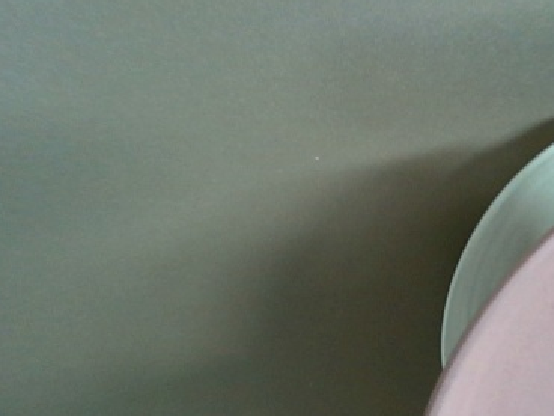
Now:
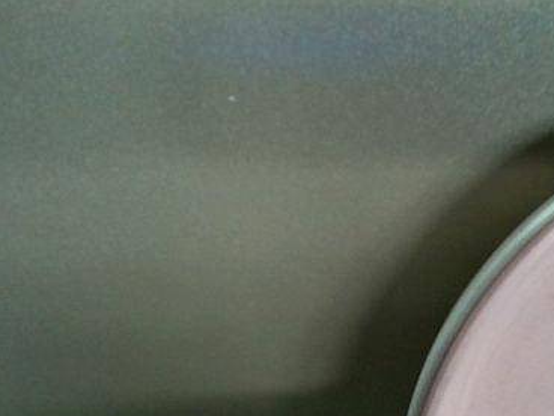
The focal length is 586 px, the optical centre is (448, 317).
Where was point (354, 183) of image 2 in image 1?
[390, 193]
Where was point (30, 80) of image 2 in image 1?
[217, 166]
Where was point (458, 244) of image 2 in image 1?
[457, 221]
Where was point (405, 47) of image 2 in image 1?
[408, 112]
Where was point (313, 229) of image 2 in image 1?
[370, 224]
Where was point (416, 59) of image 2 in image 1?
[415, 117]
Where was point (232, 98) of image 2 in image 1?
[318, 157]
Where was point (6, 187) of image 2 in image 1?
[207, 224]
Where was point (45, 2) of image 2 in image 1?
[223, 125]
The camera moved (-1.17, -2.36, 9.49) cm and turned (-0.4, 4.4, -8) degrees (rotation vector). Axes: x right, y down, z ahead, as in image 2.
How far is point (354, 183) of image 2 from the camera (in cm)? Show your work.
In image 1: (390, 193)
Lens distortion: small
With the camera's turn undone = (390, 193) rotated by (0.4, -4.4, 8) degrees = (363, 177)
Shift in x = 363 - 354 = 9 px, too small to triangulate
Depth by eye: about 13.7 cm
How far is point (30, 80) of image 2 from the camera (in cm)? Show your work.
In image 1: (217, 166)
Lens distortion: small
With the camera's turn undone = (217, 166) rotated by (0.4, -4.4, 8) degrees = (188, 122)
Shift in x = 188 - 30 = 158 px
Pixels from centre = 188 - 448 = -260 px
Depth = (focal length * move right - pixels from centre * move ahead) / shift = (586 * (-1.17) - (-260) * 9.49) / 158 = (-685.62 - (-2467.4)) / 158 = 1781.78 / 158 = 11.3 cm
